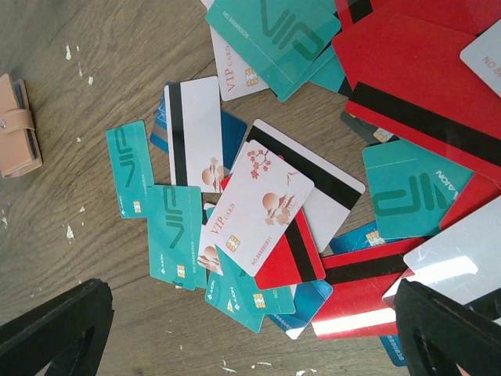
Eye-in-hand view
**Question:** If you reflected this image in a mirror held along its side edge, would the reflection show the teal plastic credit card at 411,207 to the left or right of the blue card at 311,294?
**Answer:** left

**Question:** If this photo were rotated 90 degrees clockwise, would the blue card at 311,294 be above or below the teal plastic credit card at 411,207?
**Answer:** above

